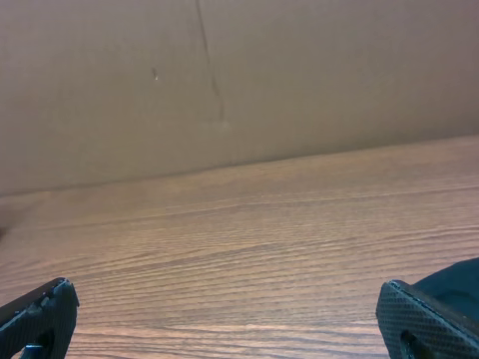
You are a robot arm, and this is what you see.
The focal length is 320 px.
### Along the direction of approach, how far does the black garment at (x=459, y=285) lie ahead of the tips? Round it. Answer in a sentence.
Along the gripper's pointing direction, the black garment at (x=459, y=285) lies ahead of the fingertips by 15 cm.

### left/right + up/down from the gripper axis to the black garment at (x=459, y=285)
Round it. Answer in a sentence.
To center the black garment at (x=459, y=285) on the tool axis, the gripper moves 21 cm right and 14 cm down.

